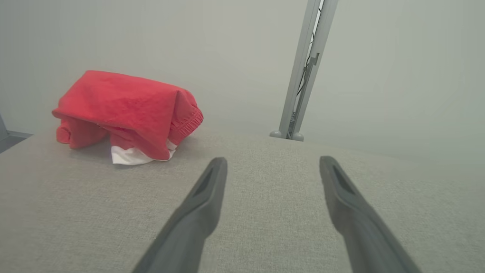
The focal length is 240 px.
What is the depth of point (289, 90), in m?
0.716
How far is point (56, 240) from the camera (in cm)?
21.1
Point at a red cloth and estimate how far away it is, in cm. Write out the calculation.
Position in the image: (138, 109)
Edge pixels: (58, 105), (199, 124)
Size in pixels = √((199 − 58)² + (124 − 105)²) = 142 px
Actual size ≈ 17.2 cm
Depth = focal length × actual size ÷ size in pixels = 240 × 17.2 ÷ 142 = 29.1 cm
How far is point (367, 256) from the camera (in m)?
0.062
